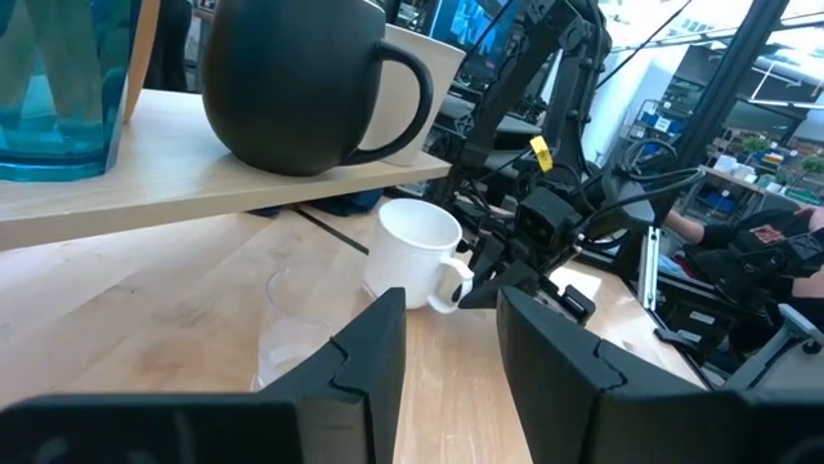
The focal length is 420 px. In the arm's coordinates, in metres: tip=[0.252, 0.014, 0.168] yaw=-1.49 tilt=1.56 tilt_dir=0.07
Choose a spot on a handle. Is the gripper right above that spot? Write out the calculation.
Handle: pixel (390, 53)
Going straight down, the gripper lands: below the picture
Gap right in the picture ≈ -0.045 m
Gap up in the picture ≈ 0.168 m
Picture right, in the arm's axes = (cos(yaw), sin(yaw)) = (cos(-1.49), sin(-1.49)) = (0.081, -0.997)
Picture up, in the arm's axes = (-sin(yaw), cos(yaw)) = (0.997, 0.081)
Move = gap right × picture right + gap up × picture up = -0.045 × (0.081, -0.997) + 0.168 × (0.997, 0.081) = (0.164, 0.058) m
Target = tip + move = (0.252, 0.014) + (0.164, 0.058) = (0.416, 0.072) m
Length of the move = √(0.164² + 0.058²) = 0.174 m
Lined up (within 0.02 m)? 0.174 ≥ 0.02, so no
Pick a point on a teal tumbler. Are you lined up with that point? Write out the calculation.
Teal tumbler: pixel (67, 38)
Going straight down, the gripper lands: below the picture
Gap right in the picture ≈ -0.156 m
Gap up in the picture ≈ 0.077 m
Picture right, in the arm's axes = (cos(yaw), sin(yaw)) = (cos(-1.49), sin(-1.49)) = (0.081, -0.997)
Picture up, in the arm's axes = (-sin(yaw), cos(yaw)) = (0.997, 0.081)
Move = gap right × picture right + gap up × picture up = -0.156 × (0.081, -0.997) + 0.077 × (0.997, 0.081) = (0.064, 0.162) m
Target = tip + move = (0.252, 0.014) + (0.064, 0.162) = (0.316, 0.176) m
Length of the move = √(0.064² + 0.162²) = 0.174 m
Lined up (within 0.02 m)? 0.174 ≥ 0.02, so no
